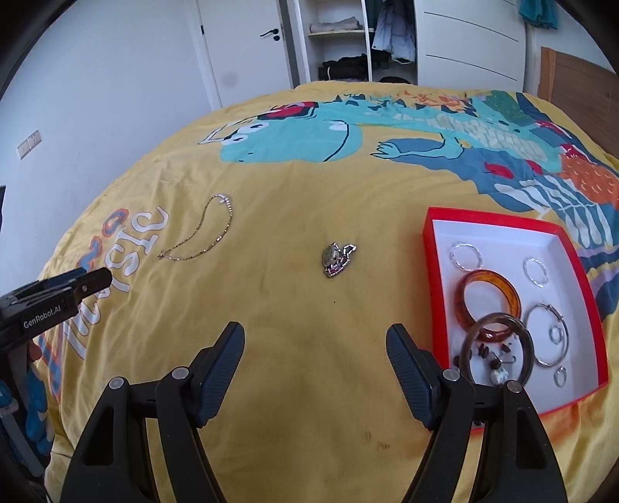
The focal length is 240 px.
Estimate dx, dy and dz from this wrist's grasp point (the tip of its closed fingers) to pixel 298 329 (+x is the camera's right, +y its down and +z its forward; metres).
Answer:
(-0.015, 0.019, 0.068)

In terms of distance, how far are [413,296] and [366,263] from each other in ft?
0.19

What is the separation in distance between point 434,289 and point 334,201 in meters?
0.17

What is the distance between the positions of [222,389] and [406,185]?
314mm

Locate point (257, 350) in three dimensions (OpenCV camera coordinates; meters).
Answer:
(-0.048, 0.073, 0.188)

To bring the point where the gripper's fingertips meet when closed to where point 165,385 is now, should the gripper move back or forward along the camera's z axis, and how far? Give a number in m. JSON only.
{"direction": "back", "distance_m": 0.068}

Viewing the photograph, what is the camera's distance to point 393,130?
0.43 meters

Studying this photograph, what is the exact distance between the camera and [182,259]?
0.27 metres

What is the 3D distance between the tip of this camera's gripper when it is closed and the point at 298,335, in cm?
7.0

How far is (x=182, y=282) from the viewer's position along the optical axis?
0.812ft

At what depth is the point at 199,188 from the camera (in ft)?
1.25

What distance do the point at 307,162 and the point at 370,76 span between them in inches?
49.74

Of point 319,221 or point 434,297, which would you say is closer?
point 434,297

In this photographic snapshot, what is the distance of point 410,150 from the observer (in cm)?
36.7

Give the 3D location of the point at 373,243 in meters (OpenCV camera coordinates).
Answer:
(0.061, -0.021, 0.246)

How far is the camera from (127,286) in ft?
0.82

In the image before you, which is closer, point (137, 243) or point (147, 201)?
point (137, 243)

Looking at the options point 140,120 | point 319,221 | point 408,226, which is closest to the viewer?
point 408,226

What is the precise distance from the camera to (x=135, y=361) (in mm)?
181

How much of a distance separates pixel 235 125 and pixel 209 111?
1818mm

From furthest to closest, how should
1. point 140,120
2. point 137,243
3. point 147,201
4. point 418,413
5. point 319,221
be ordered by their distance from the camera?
point 140,120 → point 147,201 → point 137,243 → point 319,221 → point 418,413

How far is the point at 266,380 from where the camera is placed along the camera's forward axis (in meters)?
0.17

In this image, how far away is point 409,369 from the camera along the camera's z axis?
81mm

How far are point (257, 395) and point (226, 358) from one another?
0.10m

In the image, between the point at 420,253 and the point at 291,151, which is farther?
the point at 291,151

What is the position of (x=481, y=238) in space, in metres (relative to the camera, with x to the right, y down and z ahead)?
(0.189, -0.029, 0.223)

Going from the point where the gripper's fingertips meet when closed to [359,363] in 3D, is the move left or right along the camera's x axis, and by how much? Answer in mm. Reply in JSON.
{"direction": "right", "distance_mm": 33}
